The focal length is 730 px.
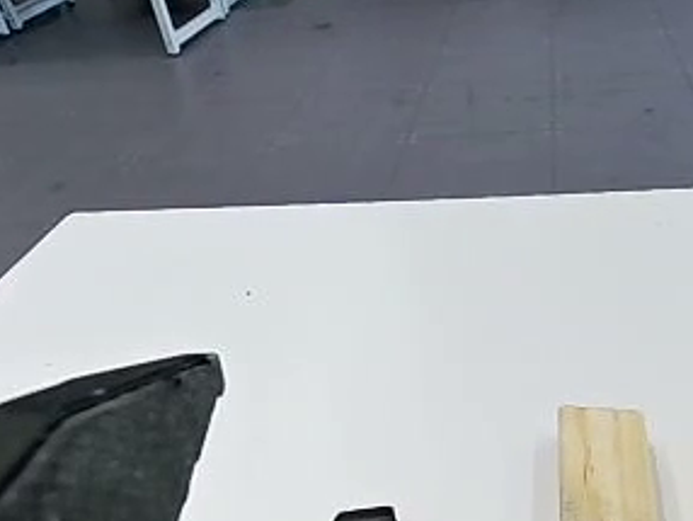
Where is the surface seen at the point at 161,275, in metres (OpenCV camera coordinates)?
(-0.111, 0.011, 0.489)

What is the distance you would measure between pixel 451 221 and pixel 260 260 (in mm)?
123

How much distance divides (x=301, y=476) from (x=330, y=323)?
0.358 ft

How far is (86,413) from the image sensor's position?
76 mm

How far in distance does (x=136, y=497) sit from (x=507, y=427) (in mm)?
259

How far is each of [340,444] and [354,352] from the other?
0.06m

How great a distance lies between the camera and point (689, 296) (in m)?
0.37

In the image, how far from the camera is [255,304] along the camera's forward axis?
0.44 m

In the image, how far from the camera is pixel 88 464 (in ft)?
0.24

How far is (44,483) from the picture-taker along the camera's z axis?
6.9 centimetres

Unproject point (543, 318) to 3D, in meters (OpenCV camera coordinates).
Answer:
(0.103, 0.030, 0.377)

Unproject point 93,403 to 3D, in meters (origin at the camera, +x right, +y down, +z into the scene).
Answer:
(-0.024, 0.014, 0.078)

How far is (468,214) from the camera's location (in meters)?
0.48

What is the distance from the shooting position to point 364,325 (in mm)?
405

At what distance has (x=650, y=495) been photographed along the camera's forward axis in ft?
0.82

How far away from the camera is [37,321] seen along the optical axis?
47.1 cm
